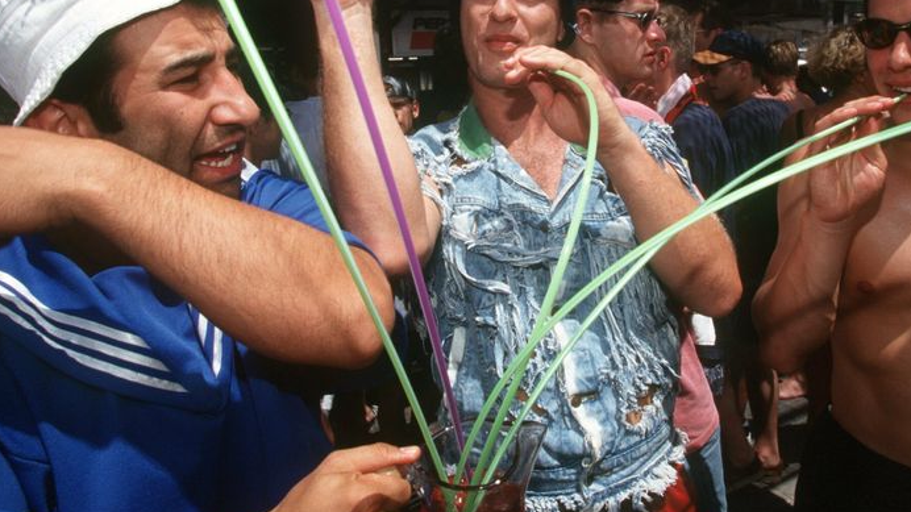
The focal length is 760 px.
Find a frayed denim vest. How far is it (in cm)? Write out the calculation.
Location: (506, 308)
Edge pixels: (470, 107), (636, 506)
Size in pixels = √((636 − 470)² + (506 − 107)²) = 432 px
Physical size ≈ 47.2 cm
Depth = focal length × physical size / size in pixels = 760 × 47.2 / 432 = 83.0 cm
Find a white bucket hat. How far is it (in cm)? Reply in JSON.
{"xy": [70, 7], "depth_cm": 67.8}
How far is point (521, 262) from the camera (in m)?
0.812
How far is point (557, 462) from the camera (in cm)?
79.8
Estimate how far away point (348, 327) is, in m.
0.607
